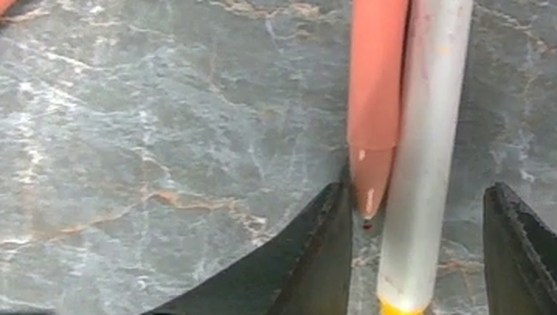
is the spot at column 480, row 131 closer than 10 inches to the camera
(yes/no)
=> yes
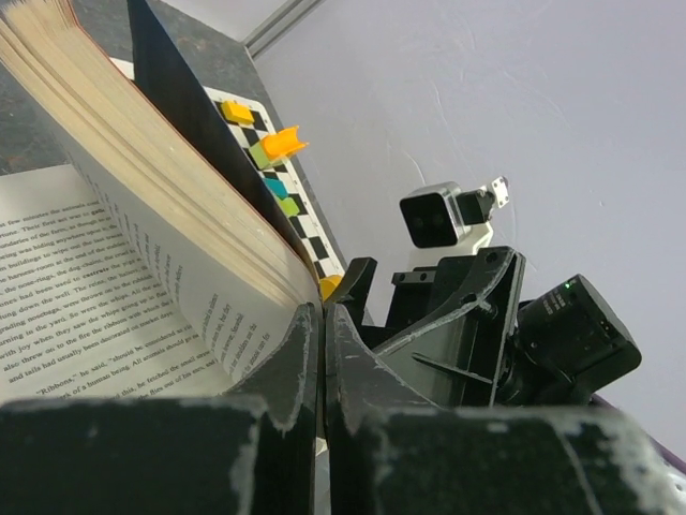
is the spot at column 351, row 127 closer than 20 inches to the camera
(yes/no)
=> no
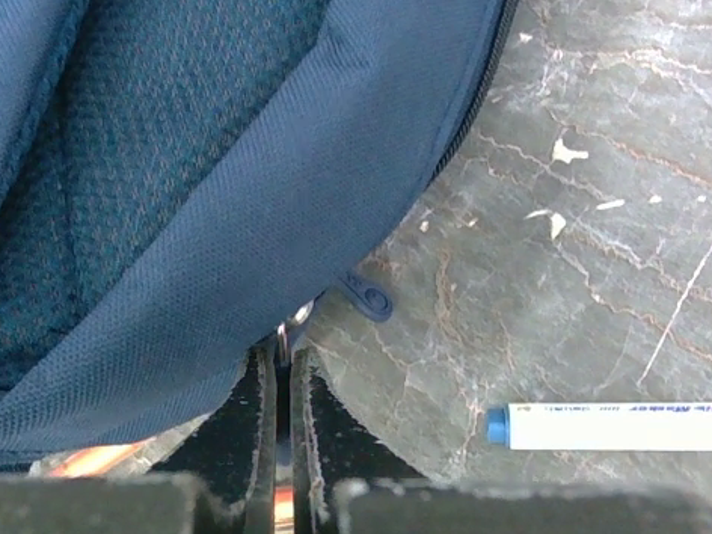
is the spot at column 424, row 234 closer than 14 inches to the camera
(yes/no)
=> yes
